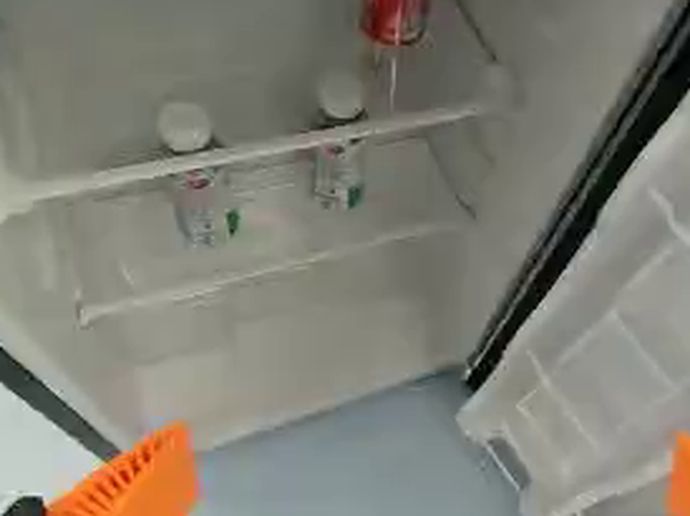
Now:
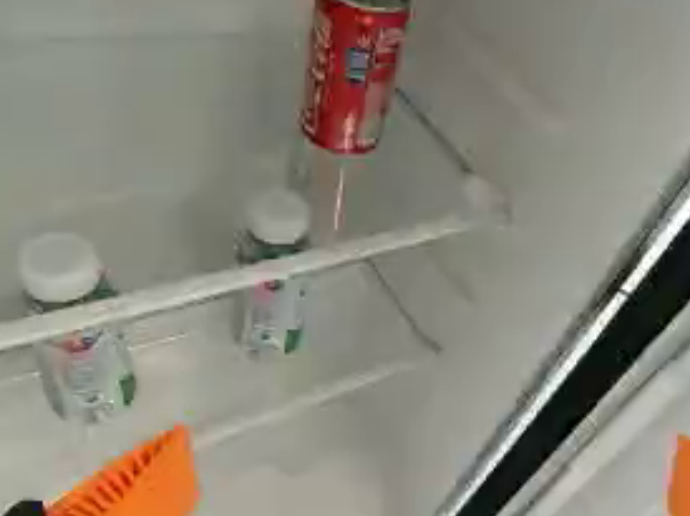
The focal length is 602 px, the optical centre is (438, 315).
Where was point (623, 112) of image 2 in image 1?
[595, 21]
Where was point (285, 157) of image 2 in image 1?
[360, 42]
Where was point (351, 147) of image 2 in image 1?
[398, 40]
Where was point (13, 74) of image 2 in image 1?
out of view
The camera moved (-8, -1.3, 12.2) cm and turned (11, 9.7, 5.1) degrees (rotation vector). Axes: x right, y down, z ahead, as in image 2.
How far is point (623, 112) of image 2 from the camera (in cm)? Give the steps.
Match in image 1: (595, 21)
Lens distortion: small
Corrected for the turn = (595, 21) rotated by (-11, -9.7, -5.1) degrees = (463, 152)
Disparity in x = 463 - 623 = -160 px
Pixels from centre = 463 - 438 = 25 px
Depth = (focal length * move right - pixels from centre * move ahead) / disparity = (602 * (-8) - 25 * 12.2) / (-160) = (-4816 - 305) / (-160) = -5121 / (-160) = 32.0 cm
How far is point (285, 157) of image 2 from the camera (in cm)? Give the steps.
Match in image 1: (360, 42)
Lens distortion: small
Corrected for the turn = (360, 42) rotated by (-11, -9.7, -5.1) degrees = (243, 176)
Disparity in x = 243 - 285 = -42 px
Pixels from centre = 243 - 438 = -195 px
Depth = (focal length * move right - pixels from centre * move ahead) / disparity = (602 * (-8) - (-195) * 12.2) / (-42) = (-4816 - (-2379)) / (-42) = -2437 / (-42) = 58.0 cm
